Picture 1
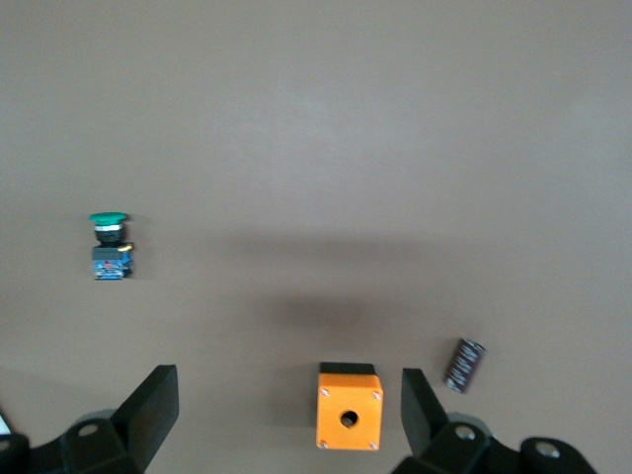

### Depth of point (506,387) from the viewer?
roughly 50.0 centimetres

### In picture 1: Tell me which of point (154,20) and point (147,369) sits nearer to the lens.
point (154,20)

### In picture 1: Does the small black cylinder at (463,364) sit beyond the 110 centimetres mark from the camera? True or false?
false

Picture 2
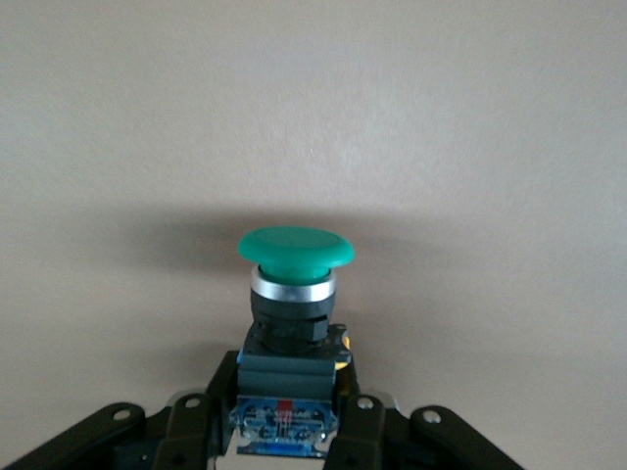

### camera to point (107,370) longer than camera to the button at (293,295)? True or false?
true

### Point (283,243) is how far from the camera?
roughly 13.4 centimetres

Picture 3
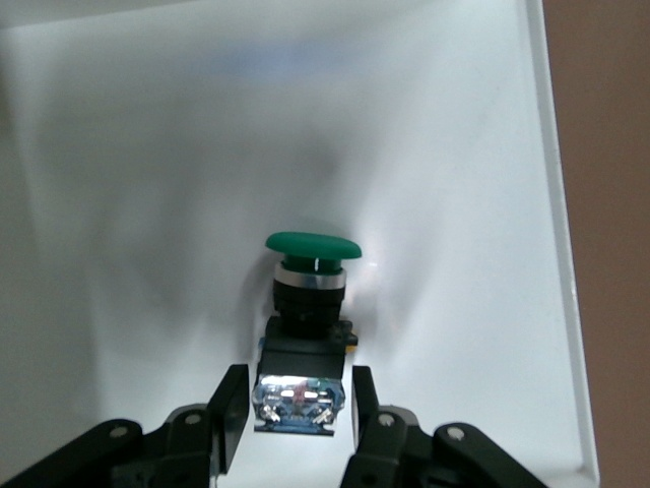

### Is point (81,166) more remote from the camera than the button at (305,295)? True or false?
true

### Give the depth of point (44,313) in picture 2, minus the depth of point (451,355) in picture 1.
-30.5 centimetres

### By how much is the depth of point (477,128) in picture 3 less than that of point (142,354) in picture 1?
31.2 centimetres

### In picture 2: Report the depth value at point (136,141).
roughly 17.6 centimetres

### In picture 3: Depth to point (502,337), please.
roughly 19.3 centimetres

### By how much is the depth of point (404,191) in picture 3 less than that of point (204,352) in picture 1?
30.9 centimetres

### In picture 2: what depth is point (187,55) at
roughly 17.1 centimetres

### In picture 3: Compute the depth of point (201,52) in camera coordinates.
roughly 17.8 centimetres

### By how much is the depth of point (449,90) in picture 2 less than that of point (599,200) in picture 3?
3.1 centimetres

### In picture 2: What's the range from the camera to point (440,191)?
roughly 17.8 centimetres

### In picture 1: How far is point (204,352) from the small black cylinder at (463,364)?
roughly 32.8 centimetres

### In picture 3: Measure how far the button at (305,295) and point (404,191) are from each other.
roughly 7.0 centimetres

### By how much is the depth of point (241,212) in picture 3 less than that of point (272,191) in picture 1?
27.7 centimetres

